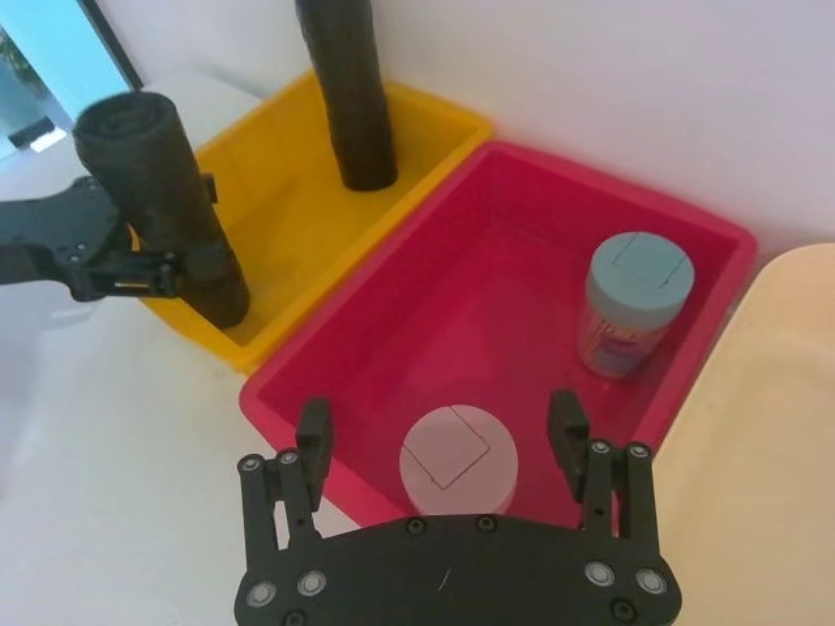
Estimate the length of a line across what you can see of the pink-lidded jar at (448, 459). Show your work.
Physical span: about 4.9 cm
Endpoints: (399, 461), (516, 458)
Span in the image = sqrt((516 - 399)^2 + (461 - 458)^2) = 117 px
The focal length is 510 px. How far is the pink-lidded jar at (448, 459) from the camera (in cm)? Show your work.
Depth = focal length * physical span / span in the image = 510 * 4.9 / 117 = 21.4 cm
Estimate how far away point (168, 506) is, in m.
0.30
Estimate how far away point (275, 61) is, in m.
0.48
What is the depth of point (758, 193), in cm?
28.5
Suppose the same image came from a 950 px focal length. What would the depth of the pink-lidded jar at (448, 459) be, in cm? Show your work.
Depth = focal length * physical span / span in the image = 950 * 4.9 / 117 = 39.8 cm
